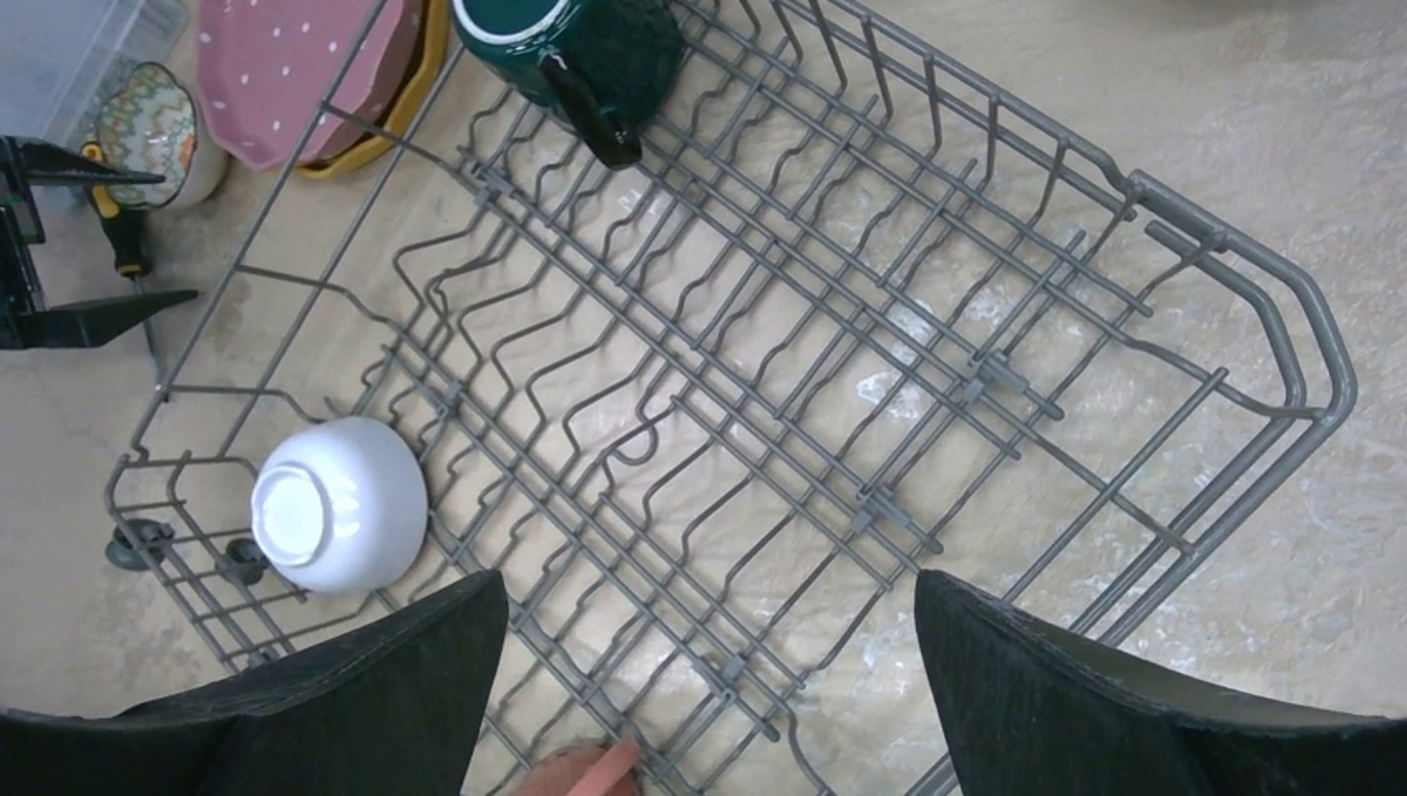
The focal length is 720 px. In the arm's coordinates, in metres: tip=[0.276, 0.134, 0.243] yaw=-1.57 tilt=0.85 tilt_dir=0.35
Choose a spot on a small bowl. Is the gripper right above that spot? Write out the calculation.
Small bowl: pixel (339, 504)
Going straight down, the gripper lands at: (868, 500)
Error right in the picture ≈ -0.288 m
Error up in the picture ≈ -0.007 m
Picture right, in the arm's axes = (cos(yaw), sin(yaw)) = (cos(-1.57), sin(-1.57)) = (0.001, -1.000)
Picture up, in the arm's axes = (-sin(yaw), cos(yaw)) = (1.000, 0.001)
Move = error right × picture right + error up × picture up = -0.288 × (0.001, -1.000) + (-0.007) × (1.000, 0.001) = (-0.007, 0.288) m
Target = tip + move = (0.276, 0.134) + (-0.007, 0.288) = (0.269, 0.422) m
Length of the move = √((-0.007)² + 0.288²) = 0.288 m
Lined up (within 0.02 m)? 0.288 ≥ 0.02, so no
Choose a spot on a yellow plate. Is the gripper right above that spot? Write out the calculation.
Yellow plate: pixel (412, 90)
Going straight down, the gripper lands at: (868, 500)
Error right in the picture ≈ -0.264 m
Error up in the picture ≈ 0.241 m
Picture right, in the arm's axes = (cos(yaw), sin(yaw)) = (cos(-1.57), sin(-1.57)) = (0.001, -1.000)
Picture up, in the arm's axes = (-sin(yaw), cos(yaw)) = (1.000, 0.001)
Move = error right × picture right + error up × picture up = -0.264 × (0.001, -1.000) + 0.241 × (1.000, 0.001) = (0.241, 0.264) m
Target = tip + move = (0.276, 0.134) + (0.241, 0.264) = (0.517, 0.398) m
Length of the move = √(0.241² + 0.264²) = 0.357 m
Lined up (within 0.02 m)? 0.357 ≥ 0.02, so no
